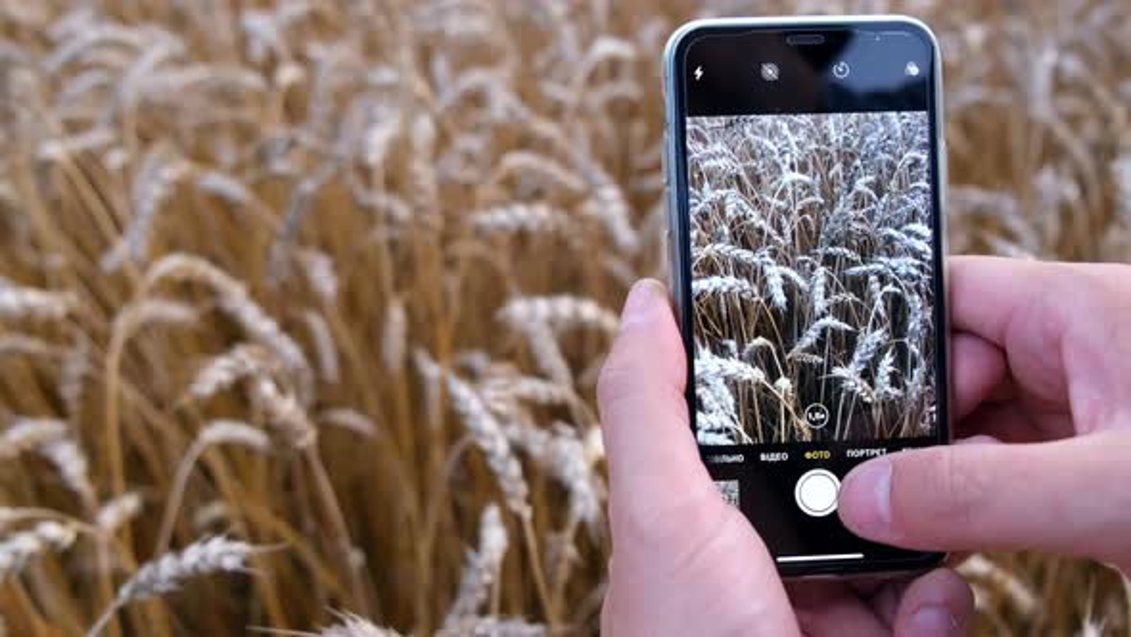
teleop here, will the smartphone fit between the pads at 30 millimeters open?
nope
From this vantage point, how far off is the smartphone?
488 millimeters
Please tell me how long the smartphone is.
148 millimeters
